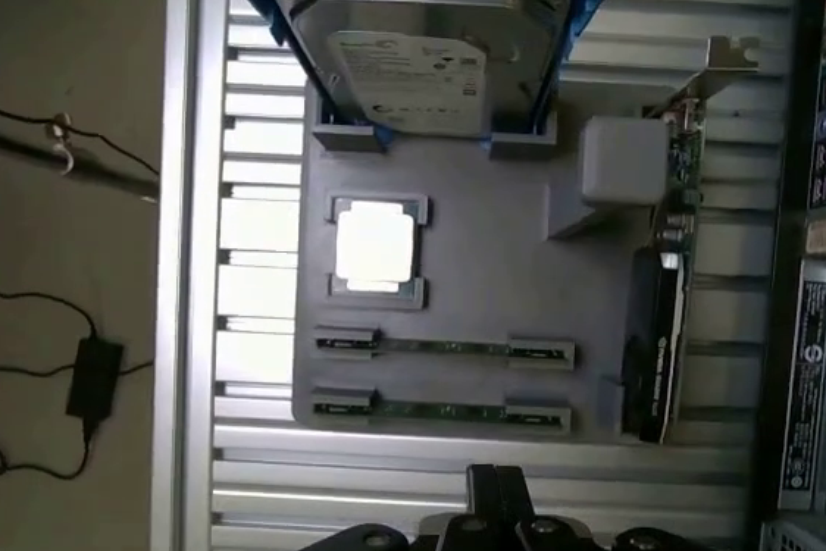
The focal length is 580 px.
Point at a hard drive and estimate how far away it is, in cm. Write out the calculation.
Pixel: (449, 47)
Opposite edges: (293, 48), (568, 48)
Span in the image = 568 - 293 = 275 px
Real span ~ 10.8 cm
Distance from the camera = focal length * real span / span in the image = 580 * 10.8 / 275 = 22.8 cm
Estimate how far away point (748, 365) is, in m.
0.34
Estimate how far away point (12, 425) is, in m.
1.21
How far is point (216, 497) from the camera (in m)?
0.35
